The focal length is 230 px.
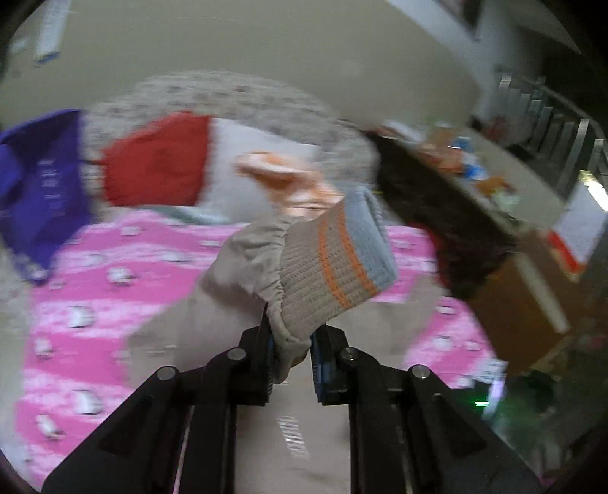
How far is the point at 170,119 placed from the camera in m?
0.599

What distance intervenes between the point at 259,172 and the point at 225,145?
157 mm

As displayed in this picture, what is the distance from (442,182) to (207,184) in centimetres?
96.2

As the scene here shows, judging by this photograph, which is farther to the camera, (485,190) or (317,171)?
(485,190)

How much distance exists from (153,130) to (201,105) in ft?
0.675

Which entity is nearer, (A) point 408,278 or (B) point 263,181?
(A) point 408,278

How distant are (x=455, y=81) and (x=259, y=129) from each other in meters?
1.572

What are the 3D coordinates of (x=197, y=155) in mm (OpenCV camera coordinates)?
(-311, -305, 680)

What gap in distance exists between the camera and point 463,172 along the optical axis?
1087mm

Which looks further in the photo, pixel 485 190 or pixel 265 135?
pixel 485 190

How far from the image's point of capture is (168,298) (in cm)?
32.2

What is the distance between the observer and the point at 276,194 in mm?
755

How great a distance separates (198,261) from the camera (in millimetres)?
408

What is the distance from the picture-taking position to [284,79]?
0.864 m

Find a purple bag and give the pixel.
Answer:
[34, 182]

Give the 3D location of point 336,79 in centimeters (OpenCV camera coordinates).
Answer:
(22.1, -84.7, 93.7)

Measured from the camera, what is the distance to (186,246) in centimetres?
43.5

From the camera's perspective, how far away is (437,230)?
0.925 metres
